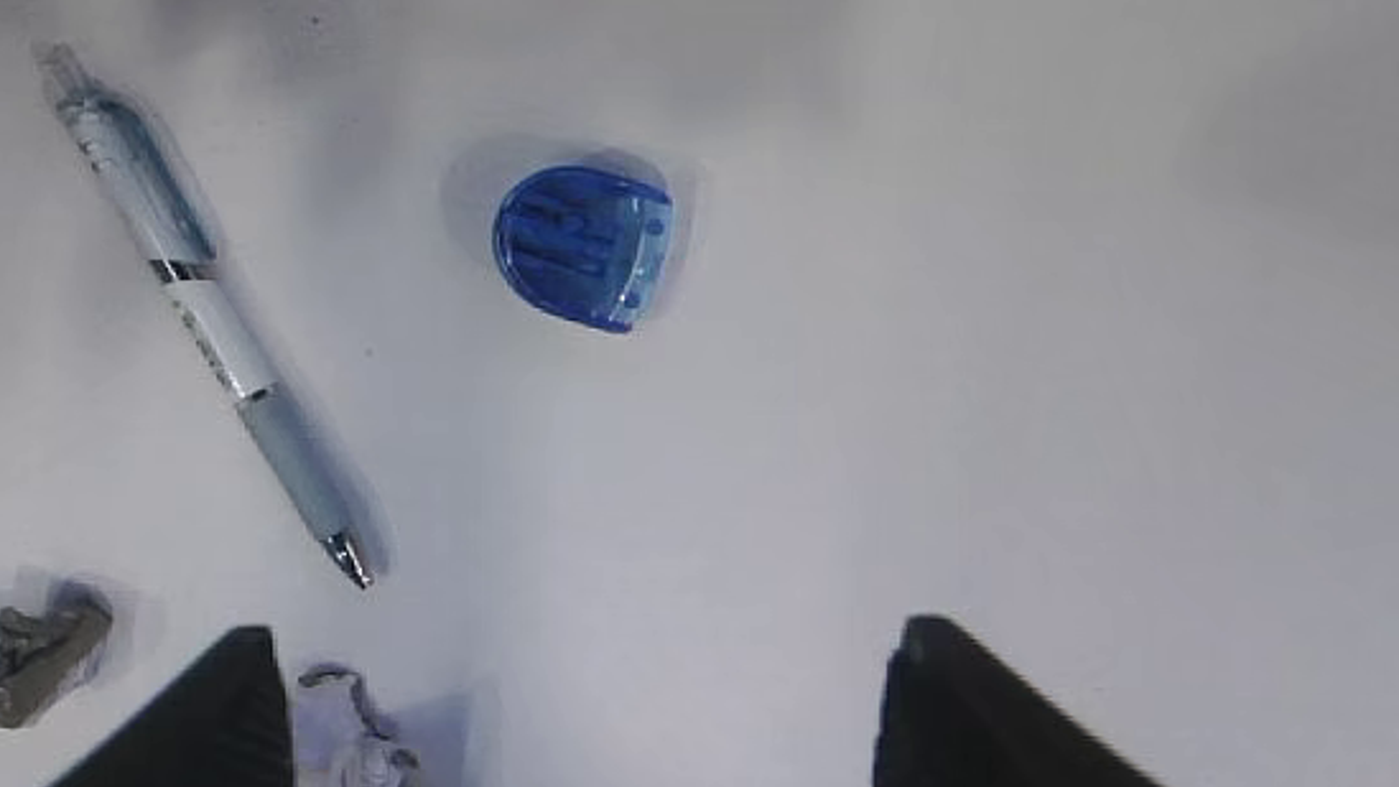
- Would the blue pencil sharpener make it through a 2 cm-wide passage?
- No.
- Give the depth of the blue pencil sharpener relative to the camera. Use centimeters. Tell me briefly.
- Its depth is about 29.7 cm.
